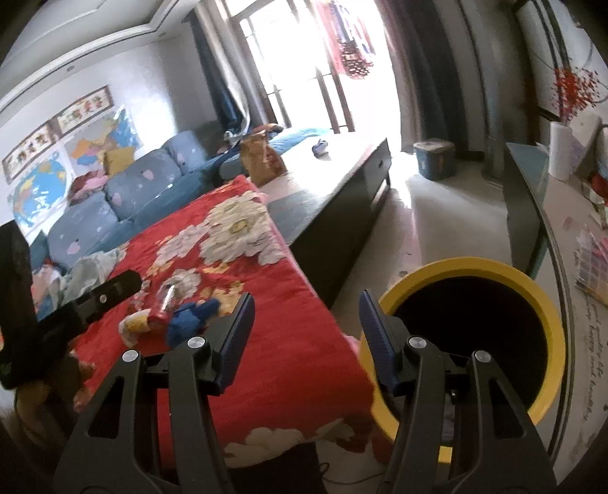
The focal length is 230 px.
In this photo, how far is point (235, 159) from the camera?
6.345 feet

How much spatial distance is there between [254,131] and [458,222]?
229.2 centimetres

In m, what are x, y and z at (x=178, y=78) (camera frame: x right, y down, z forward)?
(-1.851, -2.404, 2.452)

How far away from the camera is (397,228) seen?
122.8cm

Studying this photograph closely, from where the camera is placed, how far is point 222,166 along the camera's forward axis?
2045 mm

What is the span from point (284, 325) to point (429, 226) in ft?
3.83

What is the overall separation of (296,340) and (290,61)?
2.82 meters

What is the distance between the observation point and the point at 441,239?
3.408 feet

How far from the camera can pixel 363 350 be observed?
0.23 m

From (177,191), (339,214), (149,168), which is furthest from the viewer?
(149,168)

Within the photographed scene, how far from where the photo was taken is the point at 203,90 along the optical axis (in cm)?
264.8

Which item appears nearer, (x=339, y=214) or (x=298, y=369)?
(x=298, y=369)

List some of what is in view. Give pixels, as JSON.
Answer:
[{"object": "yellow-rimmed bin", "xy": [547, 331]}]

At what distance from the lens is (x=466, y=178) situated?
1386mm

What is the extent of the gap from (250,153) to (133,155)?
2.33 metres

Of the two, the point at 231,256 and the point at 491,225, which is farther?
the point at 491,225

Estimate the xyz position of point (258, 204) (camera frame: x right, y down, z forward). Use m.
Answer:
(-0.099, -0.081, 0.500)

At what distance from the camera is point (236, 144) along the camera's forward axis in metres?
2.36
